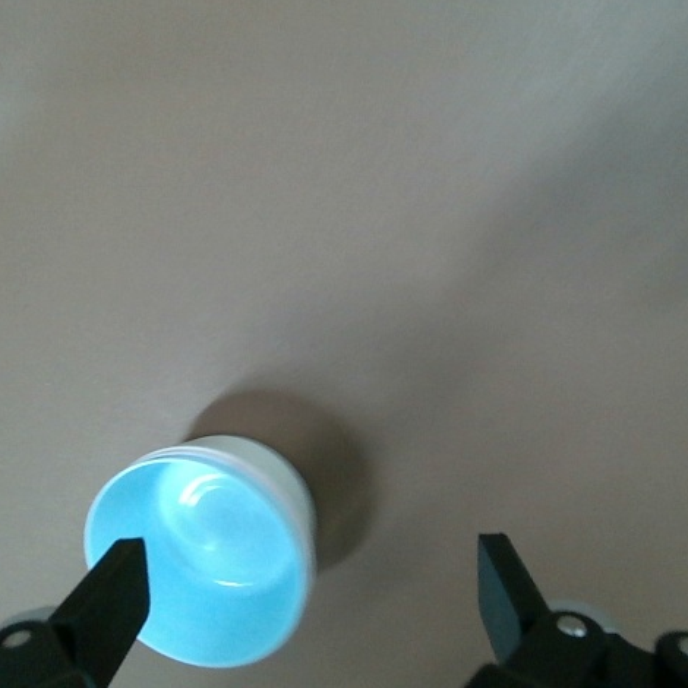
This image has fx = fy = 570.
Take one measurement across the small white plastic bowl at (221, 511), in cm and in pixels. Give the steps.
Real size ≈ 10.6 cm
Edge pixels: (148, 454), (280, 646)
Apparent size = sqrt((280 - 148)^2 + (646 - 454)^2) = 233 px
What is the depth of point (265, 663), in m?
0.358
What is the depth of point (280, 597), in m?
0.283
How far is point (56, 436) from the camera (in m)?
0.353
